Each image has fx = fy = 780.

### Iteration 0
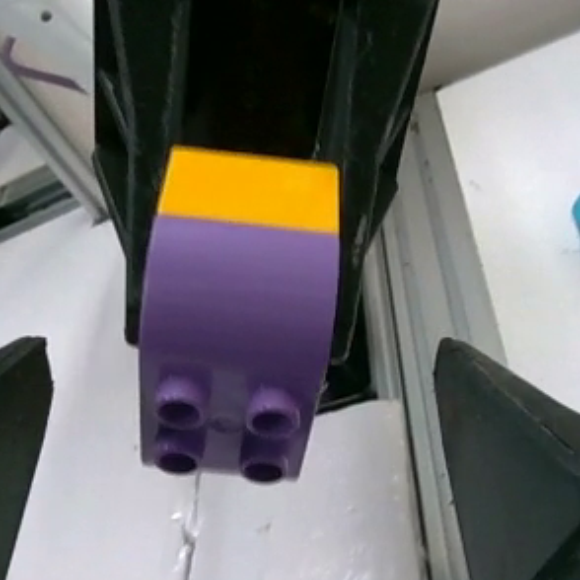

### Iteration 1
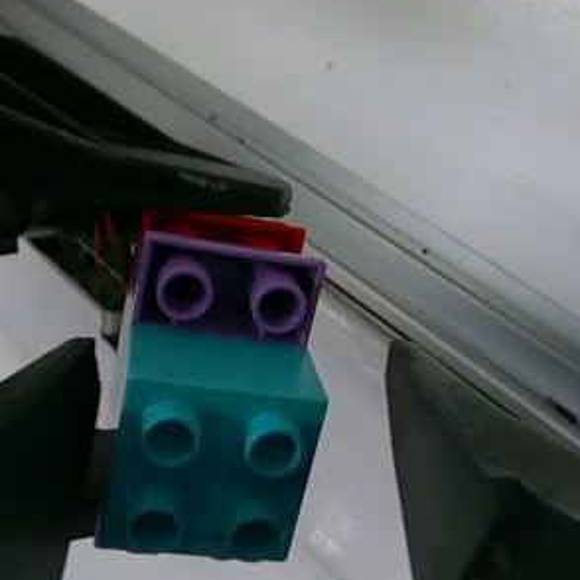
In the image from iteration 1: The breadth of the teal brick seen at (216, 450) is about 2.9 centimetres.
